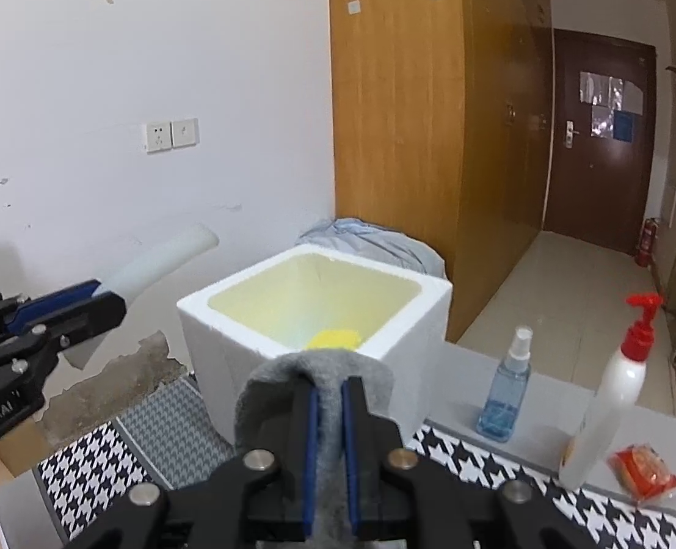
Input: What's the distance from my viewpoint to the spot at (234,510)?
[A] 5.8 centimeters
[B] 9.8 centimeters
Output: [A]
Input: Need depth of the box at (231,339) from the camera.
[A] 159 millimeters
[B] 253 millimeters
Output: [B]
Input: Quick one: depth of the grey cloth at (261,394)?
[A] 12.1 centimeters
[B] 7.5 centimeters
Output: [A]
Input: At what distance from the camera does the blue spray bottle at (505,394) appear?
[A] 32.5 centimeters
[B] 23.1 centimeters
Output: [A]
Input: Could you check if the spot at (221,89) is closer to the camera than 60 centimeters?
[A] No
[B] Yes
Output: [A]
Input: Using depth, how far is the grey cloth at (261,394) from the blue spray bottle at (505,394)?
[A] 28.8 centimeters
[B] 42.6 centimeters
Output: [A]
